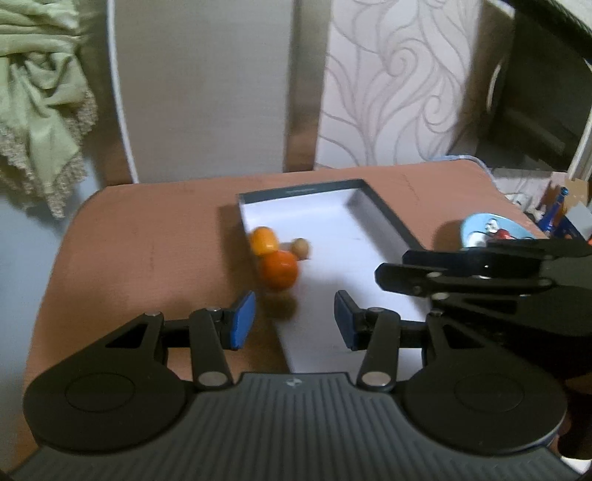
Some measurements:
width of the orange fruit at x=278, y=268 ... 35 mm.
viewer distance to the orange fruit at x=278, y=268 ... 253 mm.
the blue plate at x=476, y=228 depth from viewpoint ... 349 mm.
